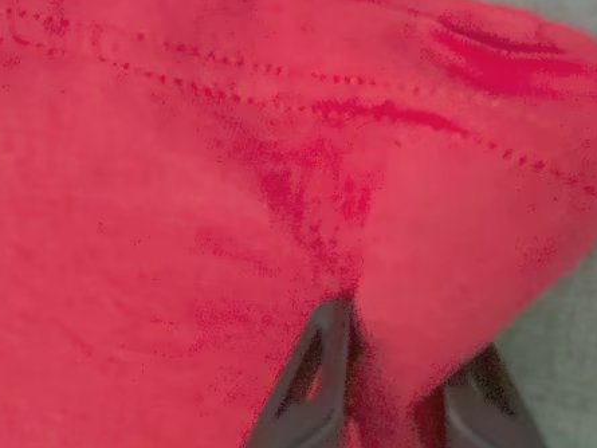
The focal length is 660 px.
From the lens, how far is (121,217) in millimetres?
117

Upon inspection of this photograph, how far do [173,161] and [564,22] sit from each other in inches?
2.57

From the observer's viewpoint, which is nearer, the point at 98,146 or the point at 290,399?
the point at 290,399

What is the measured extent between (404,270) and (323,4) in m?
0.044

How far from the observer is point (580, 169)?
0.089 m

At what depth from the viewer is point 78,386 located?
0.387 ft

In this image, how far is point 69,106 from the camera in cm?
12.2

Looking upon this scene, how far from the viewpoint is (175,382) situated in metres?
0.113

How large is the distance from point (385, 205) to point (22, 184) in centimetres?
6.7

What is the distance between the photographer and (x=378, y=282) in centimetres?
9.7

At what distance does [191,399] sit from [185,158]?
4.0 centimetres

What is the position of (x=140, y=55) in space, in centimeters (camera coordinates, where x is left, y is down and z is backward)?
(2.6, -2.8, -11.7)

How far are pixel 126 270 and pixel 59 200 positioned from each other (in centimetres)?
1.8

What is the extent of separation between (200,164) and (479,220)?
47 mm

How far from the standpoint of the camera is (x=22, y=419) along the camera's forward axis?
0.121 meters

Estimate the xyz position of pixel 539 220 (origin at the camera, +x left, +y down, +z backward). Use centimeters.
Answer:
(-3.4, -0.1, -8.9)

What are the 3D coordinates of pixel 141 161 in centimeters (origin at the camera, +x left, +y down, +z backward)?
(2.6, -1.0, -11.6)

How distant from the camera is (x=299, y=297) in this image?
0.106m

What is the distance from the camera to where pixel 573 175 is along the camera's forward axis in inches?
3.53

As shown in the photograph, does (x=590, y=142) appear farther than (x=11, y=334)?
No

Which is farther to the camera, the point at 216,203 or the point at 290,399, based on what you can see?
the point at 216,203
